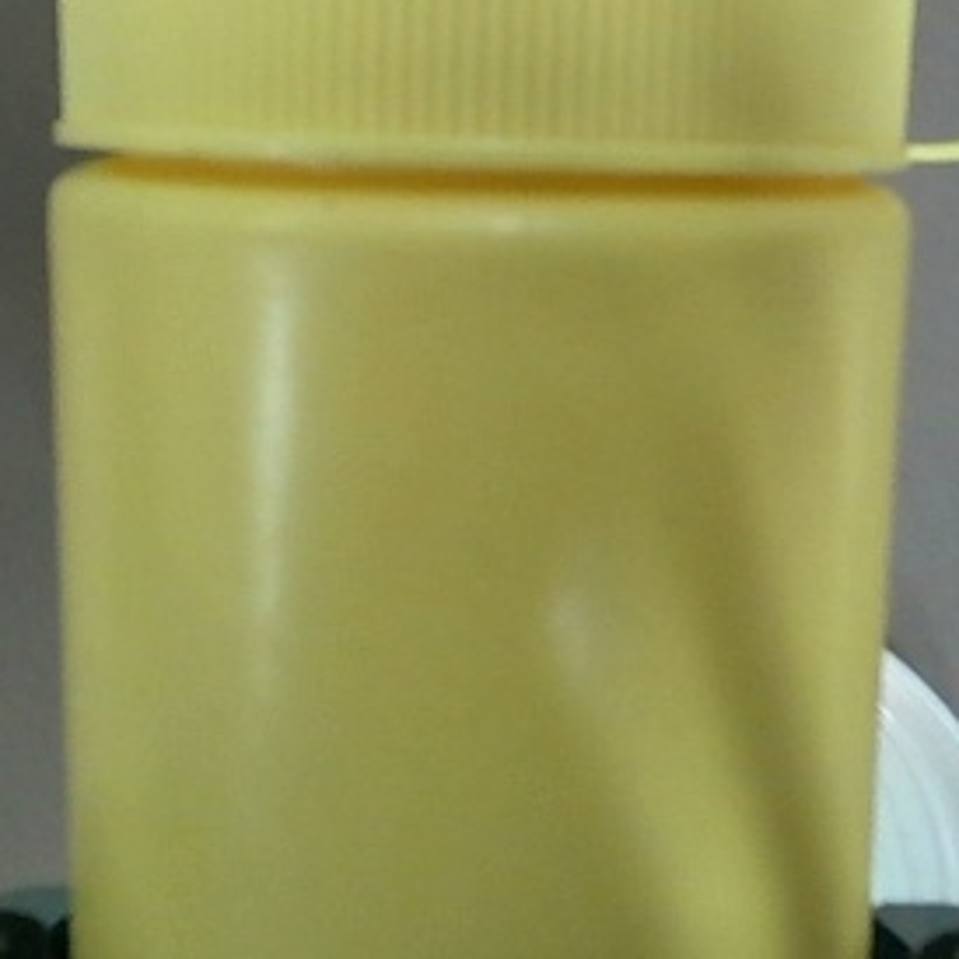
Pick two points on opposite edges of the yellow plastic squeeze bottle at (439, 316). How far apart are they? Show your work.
Actual span ≈ 5.2 cm
Edges: (58, 308), (898, 327)
Span in pixels = √((898 − 58)² + (327 − 308)²) = 840 px
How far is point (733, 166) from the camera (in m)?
0.076
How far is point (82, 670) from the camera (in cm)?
8.4
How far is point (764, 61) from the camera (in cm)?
7.7
